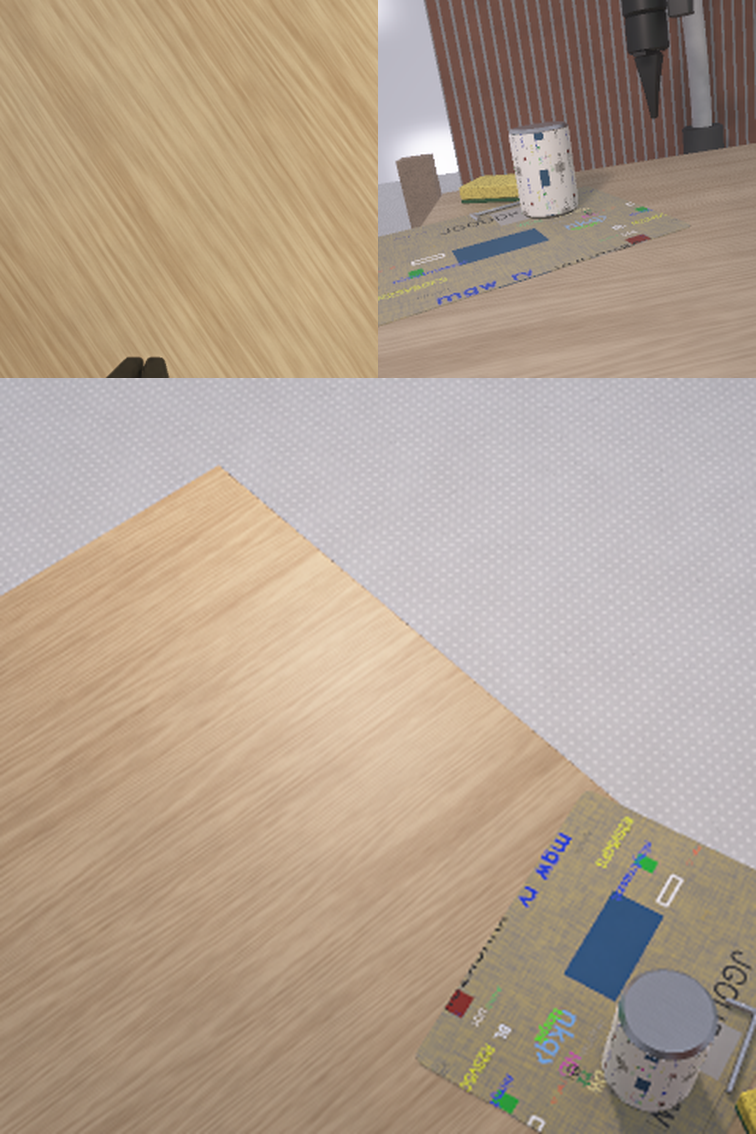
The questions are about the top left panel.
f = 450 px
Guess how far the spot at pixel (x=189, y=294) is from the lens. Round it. 0.22 meters
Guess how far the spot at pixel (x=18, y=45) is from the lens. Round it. 0.22 meters
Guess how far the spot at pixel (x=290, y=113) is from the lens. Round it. 0.22 meters
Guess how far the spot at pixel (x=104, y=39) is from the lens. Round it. 0.22 meters
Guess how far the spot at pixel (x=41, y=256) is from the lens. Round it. 0.22 meters
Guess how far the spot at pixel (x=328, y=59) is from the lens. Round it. 0.22 meters
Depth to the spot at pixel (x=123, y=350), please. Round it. 0.22 meters
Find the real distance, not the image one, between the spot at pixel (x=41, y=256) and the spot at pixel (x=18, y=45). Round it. 0.11 meters
